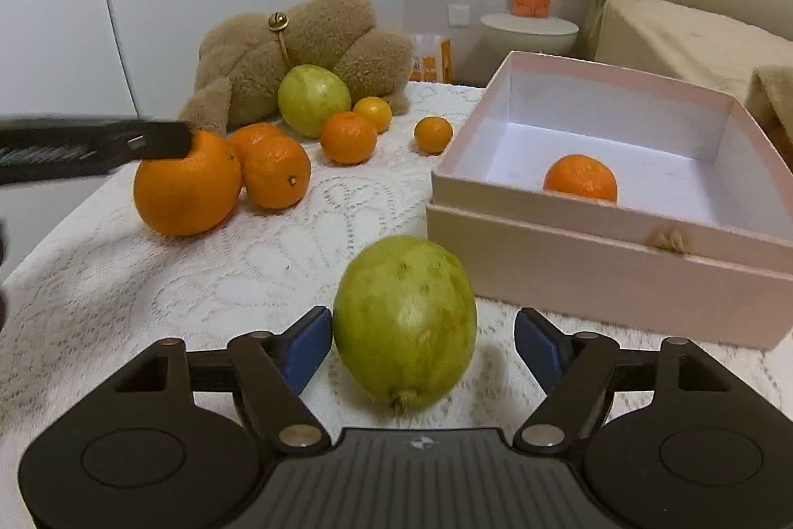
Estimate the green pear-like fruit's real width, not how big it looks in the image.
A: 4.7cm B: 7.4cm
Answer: A
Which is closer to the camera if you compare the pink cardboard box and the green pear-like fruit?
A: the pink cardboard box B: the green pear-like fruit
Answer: B
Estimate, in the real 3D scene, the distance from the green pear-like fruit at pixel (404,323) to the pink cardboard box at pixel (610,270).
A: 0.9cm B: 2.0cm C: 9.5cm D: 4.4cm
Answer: C
